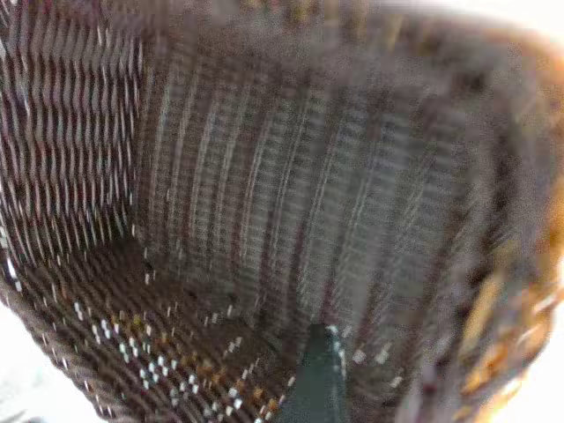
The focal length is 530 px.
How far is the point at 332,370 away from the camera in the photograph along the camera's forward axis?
0.104 meters
